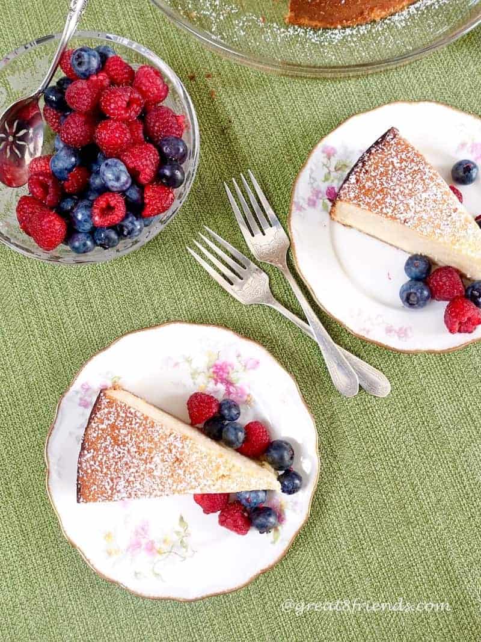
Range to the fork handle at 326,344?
About 61.7 cm from the camera.

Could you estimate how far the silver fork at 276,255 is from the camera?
Its depth is about 62.7 cm.

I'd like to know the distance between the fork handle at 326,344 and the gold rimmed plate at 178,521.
About 15.1 cm.

